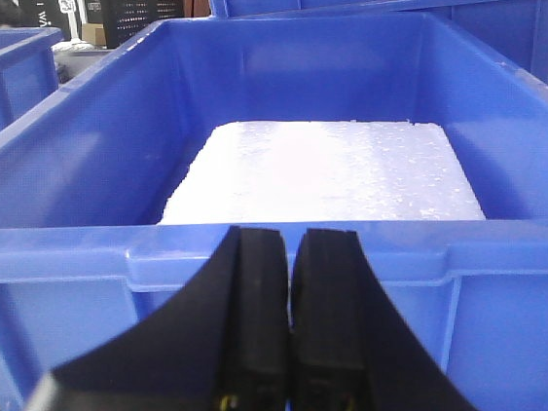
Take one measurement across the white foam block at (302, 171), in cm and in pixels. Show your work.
True span ≈ 23.6 cm
Endpoints: (189, 173), (462, 169)
Span in the image = sqrt((462 - 189)^2 + (173 - 169)^2) = 273 px
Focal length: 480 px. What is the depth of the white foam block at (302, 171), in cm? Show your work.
Distance from the camera = focal length * true span / span in the image = 480 * 23.6 / 273 = 41.5 cm
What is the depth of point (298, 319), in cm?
8.6
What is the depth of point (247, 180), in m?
0.413
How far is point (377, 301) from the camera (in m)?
0.092
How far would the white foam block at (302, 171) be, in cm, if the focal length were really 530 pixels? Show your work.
Distance from the camera = focal length * true span / span in the image = 530 * 23.6 / 273 = 45.8 cm
